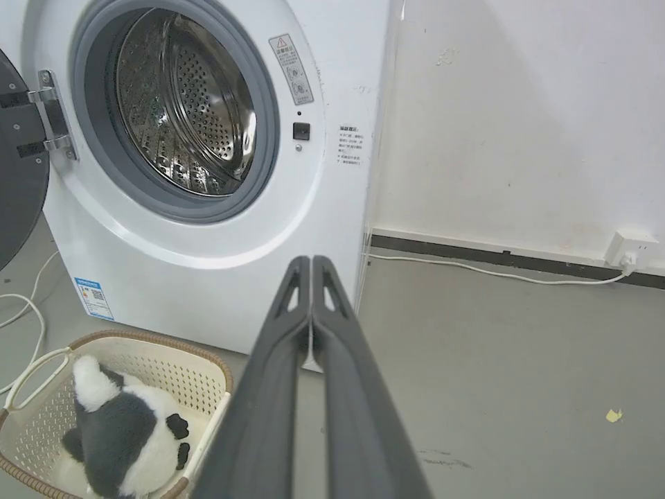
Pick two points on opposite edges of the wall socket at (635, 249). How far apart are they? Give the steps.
True size ≈ 11.9 cm
Opposite edges: (609, 245), (657, 253)
Size in pixels = √((657 − 609)² + (253 − 245)²) = 49 px
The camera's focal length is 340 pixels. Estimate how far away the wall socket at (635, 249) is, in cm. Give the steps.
Distance from the camera = focal length × true size / size in pixels = 340 × 11.9 / 49 = 82.6 cm
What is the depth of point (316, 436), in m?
0.579
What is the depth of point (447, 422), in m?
0.612
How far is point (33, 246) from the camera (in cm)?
109.7
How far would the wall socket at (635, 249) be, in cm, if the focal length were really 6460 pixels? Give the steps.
Distance from the camera = focal length × true size / size in pixels = 6460 × 11.9 / 49 = 1568.9 cm
